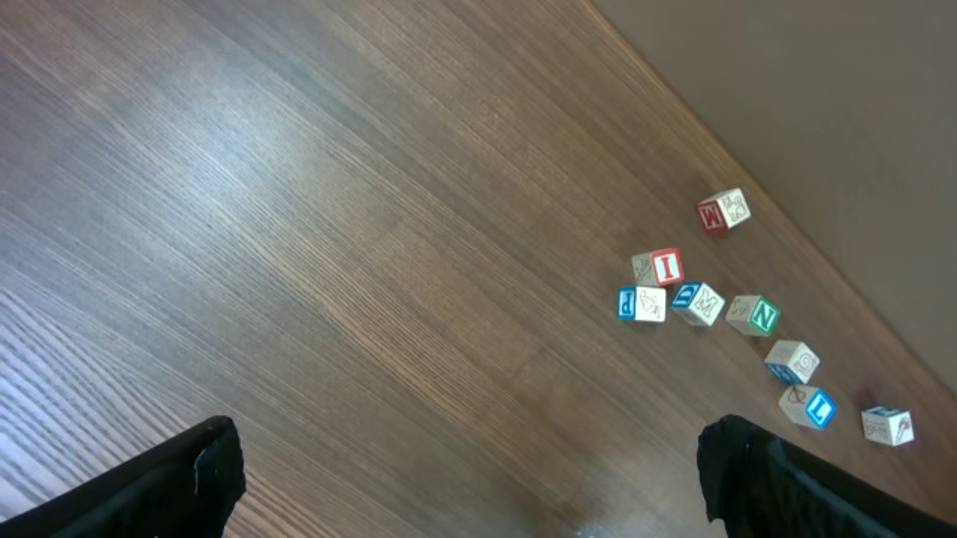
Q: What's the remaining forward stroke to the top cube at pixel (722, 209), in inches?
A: 14.5 inches
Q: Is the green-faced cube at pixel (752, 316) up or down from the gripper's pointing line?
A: down
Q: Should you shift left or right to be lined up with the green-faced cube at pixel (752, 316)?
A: right
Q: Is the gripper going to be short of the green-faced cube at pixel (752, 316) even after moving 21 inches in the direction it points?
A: no
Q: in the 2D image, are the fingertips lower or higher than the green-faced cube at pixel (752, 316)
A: lower
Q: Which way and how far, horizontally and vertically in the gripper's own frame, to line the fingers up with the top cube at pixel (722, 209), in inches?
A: right by 9.0 inches, then down by 3.1 inches
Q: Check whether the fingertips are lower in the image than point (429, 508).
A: no
